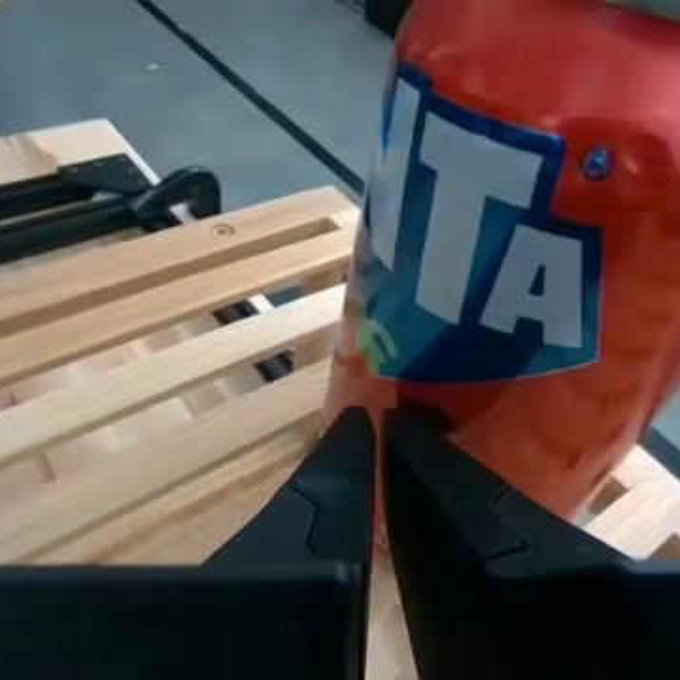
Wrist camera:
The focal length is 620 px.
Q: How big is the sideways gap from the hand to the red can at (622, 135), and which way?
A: 2.4 cm right
